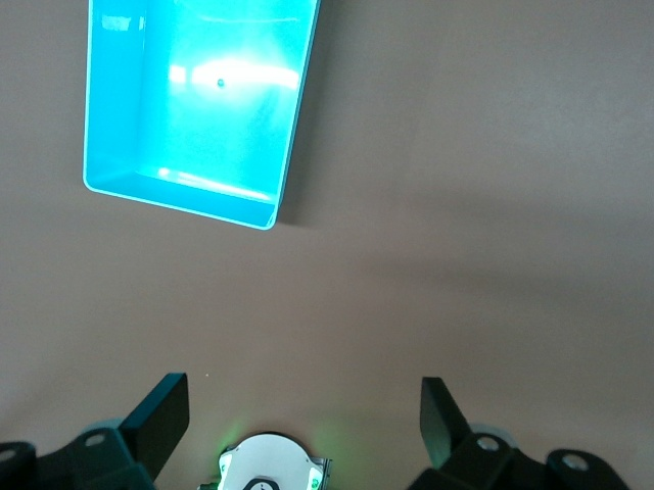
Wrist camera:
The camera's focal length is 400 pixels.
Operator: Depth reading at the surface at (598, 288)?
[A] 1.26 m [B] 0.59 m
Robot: B
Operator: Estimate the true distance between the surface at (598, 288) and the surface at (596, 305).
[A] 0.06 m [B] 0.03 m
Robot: B
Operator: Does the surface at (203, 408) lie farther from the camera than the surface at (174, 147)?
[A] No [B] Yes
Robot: B
